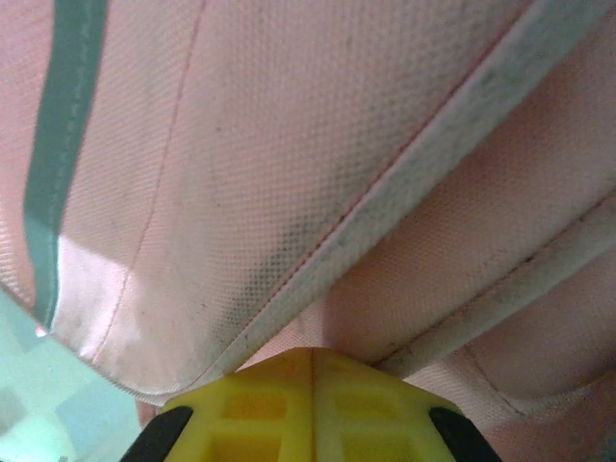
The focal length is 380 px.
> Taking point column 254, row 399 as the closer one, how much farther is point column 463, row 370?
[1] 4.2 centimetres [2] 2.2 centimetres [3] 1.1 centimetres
1
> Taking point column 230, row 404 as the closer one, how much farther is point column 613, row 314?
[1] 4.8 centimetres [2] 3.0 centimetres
2
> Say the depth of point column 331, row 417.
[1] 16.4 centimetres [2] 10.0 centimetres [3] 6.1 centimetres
3
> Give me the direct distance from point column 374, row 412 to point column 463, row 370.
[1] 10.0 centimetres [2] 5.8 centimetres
2
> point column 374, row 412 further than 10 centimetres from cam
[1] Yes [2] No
2
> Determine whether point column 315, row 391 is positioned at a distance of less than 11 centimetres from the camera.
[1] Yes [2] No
1
